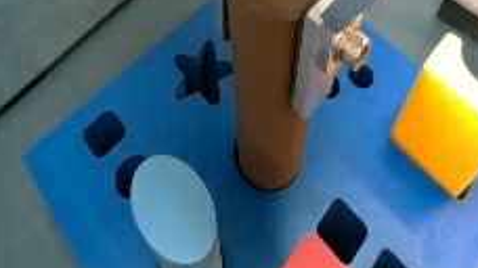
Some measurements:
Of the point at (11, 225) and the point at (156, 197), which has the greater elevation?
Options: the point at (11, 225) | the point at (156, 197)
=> the point at (156, 197)
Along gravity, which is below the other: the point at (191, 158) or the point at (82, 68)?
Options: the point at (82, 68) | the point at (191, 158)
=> the point at (82, 68)
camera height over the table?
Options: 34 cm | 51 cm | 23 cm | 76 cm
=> 23 cm
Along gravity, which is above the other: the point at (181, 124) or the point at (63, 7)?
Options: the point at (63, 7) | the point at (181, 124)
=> the point at (181, 124)
